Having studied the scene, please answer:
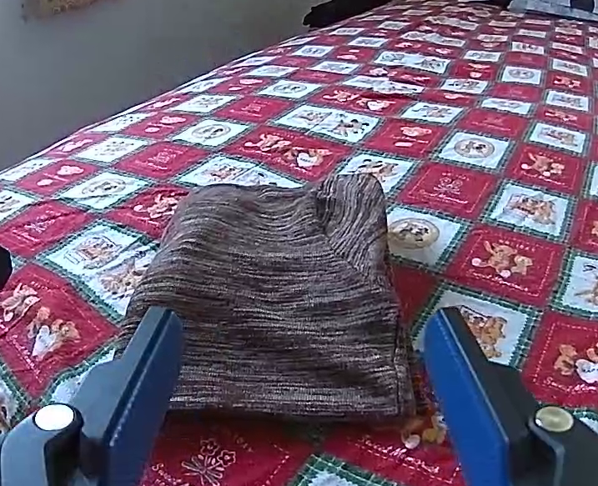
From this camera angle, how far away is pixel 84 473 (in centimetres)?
7.0

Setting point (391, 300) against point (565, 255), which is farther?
point (565, 255)

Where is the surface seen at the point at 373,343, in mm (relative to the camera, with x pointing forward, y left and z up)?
(331, -48, -66)

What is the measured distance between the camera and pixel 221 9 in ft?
6.292

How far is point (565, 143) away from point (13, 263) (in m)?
0.674

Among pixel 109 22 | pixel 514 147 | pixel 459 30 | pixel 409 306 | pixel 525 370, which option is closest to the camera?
pixel 525 370

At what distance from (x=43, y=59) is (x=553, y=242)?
1480mm

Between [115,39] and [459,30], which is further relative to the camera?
[115,39]

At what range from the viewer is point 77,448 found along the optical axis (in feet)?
0.243

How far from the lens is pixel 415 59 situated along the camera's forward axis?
0.961 metres

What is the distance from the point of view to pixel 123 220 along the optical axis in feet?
1.702

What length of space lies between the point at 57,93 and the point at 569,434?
1663mm

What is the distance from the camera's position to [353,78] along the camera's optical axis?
0.871 m

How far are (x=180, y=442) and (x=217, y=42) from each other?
1918 mm

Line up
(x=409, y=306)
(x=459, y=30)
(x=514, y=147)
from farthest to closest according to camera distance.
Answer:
(x=459, y=30), (x=514, y=147), (x=409, y=306)

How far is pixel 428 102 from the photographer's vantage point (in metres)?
0.749

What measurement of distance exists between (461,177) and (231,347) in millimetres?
343

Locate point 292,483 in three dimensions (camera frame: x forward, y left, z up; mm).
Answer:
(277, 4, -142)

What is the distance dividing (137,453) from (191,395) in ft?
0.773

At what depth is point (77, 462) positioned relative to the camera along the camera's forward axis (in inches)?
2.86

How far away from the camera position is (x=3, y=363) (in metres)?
0.358

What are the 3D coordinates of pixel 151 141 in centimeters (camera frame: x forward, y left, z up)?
(68.7, 20.7, 14.0)

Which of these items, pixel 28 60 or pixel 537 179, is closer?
pixel 537 179
